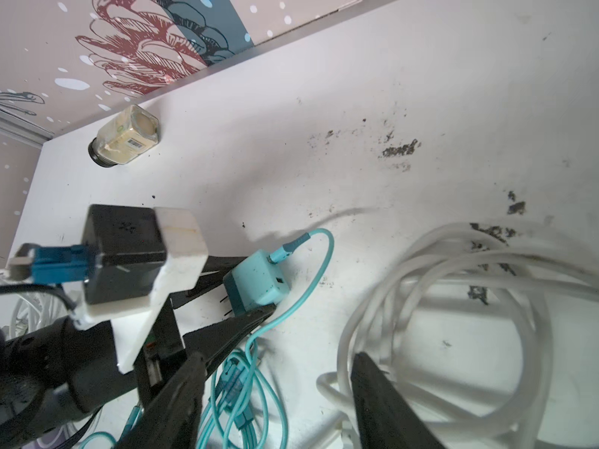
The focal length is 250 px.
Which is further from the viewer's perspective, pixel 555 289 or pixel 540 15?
pixel 540 15

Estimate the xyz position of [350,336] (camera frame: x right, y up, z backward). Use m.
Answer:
(0.034, -0.072, -0.178)

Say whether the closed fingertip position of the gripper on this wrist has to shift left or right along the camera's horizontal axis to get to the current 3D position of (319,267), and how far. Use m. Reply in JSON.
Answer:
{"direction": "right", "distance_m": 0.025}

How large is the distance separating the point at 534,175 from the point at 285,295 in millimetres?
182

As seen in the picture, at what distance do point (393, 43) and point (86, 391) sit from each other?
1.086 feet

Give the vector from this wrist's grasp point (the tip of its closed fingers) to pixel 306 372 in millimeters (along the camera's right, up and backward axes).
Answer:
(14, -58, -102)

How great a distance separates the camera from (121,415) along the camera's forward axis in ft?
0.870

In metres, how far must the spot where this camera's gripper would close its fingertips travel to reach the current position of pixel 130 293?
0.070

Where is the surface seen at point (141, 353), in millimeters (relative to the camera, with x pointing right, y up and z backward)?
(-95, -72, -144)

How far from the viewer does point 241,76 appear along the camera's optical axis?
0.994 ft

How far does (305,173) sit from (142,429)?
203mm

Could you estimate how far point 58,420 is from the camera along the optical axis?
13.7cm

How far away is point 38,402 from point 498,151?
31.3cm

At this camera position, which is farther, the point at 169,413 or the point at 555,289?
the point at 555,289

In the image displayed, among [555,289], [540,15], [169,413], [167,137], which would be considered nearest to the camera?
[169,413]

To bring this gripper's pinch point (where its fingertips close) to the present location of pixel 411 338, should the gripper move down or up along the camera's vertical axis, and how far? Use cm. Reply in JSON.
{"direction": "down", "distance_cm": 2.2}

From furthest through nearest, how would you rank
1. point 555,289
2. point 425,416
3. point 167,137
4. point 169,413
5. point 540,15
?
point 167,137 > point 540,15 > point 425,416 > point 555,289 > point 169,413

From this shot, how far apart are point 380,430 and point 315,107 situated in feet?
0.778

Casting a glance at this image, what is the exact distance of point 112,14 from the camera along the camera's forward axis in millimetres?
309

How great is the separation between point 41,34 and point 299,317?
52.5 cm

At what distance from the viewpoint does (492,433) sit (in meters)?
0.112

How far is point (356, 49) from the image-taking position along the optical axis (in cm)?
24.2

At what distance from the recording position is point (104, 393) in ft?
0.480

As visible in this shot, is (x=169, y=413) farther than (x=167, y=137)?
No

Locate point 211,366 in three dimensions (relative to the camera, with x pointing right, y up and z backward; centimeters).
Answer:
(-6.5, -9.6, -18.0)

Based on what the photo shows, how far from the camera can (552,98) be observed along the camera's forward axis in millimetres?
173

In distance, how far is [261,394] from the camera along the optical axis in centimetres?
20.0
